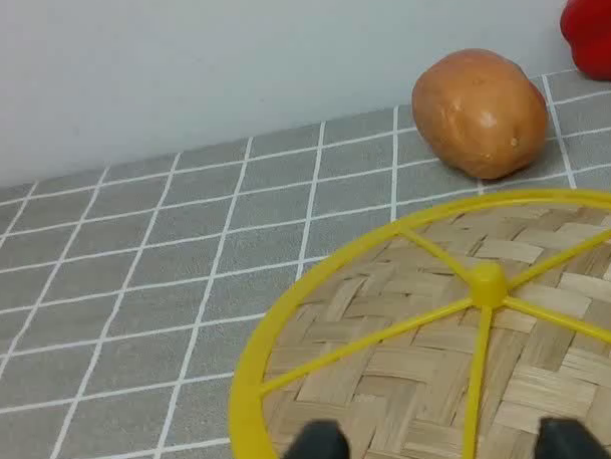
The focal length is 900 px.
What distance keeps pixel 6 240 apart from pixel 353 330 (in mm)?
265

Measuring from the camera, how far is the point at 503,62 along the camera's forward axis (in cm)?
45.0

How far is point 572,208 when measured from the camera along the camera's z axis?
0.388m

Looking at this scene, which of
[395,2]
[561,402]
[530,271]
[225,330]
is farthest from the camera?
[395,2]

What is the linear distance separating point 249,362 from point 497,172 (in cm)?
16.1

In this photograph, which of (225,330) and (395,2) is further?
(395,2)

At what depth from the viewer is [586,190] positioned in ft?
1.310

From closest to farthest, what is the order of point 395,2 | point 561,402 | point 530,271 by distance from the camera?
point 561,402
point 530,271
point 395,2

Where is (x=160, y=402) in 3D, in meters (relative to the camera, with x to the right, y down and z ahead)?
(-0.060, 0.072, 0.387)

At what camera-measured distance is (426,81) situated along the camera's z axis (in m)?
0.462

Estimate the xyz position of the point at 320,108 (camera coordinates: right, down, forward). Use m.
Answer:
(0.010, -0.075, 0.568)

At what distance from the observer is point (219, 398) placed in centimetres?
37.9

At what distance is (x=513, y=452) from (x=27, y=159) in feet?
1.335

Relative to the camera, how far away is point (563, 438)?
0.104m

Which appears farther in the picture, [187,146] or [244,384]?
[187,146]

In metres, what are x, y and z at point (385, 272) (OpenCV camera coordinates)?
(0.033, 0.018, 0.374)

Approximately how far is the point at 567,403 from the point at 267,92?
0.329 meters

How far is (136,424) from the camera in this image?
0.379 m

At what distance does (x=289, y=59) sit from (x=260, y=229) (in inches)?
4.96

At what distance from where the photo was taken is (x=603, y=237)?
0.359m

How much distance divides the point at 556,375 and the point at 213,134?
33.5 cm

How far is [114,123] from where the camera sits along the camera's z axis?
57.7cm

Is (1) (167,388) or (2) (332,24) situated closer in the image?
(1) (167,388)
